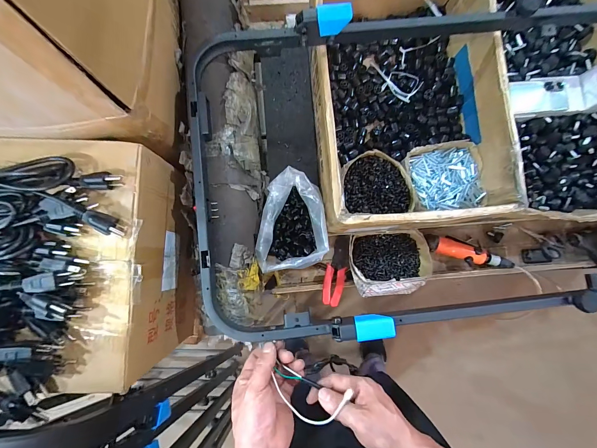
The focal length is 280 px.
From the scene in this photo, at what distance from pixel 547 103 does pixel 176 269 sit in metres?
0.87

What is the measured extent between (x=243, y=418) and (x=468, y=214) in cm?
46.5

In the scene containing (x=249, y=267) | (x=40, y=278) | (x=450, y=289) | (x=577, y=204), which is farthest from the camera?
(x=450, y=289)

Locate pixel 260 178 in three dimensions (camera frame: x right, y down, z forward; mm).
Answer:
(-70, -84, 510)

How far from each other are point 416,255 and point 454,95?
38.1 cm

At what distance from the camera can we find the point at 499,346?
1.62 metres

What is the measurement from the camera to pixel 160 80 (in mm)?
430

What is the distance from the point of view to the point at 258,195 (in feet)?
1.67

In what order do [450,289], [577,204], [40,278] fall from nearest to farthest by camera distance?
[40,278] → [577,204] → [450,289]

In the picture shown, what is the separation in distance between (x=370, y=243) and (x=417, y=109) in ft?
1.11

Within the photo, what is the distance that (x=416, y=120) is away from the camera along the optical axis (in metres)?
0.65

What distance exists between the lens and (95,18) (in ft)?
0.97

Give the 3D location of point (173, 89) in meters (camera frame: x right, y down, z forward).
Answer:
(-0.219, -0.236, 0.482)

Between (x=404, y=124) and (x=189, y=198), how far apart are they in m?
0.51

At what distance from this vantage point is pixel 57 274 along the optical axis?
34.5cm

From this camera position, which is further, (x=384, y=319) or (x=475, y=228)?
(x=475, y=228)

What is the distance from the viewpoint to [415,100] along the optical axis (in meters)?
0.64

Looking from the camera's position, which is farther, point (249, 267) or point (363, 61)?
point (363, 61)

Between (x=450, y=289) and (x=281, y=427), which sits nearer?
(x=281, y=427)

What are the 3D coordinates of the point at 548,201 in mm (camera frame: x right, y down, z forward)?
(595, -54, 653)

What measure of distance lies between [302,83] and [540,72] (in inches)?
22.83

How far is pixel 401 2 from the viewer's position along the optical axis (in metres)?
0.65

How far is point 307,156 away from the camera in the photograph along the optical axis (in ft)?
2.22
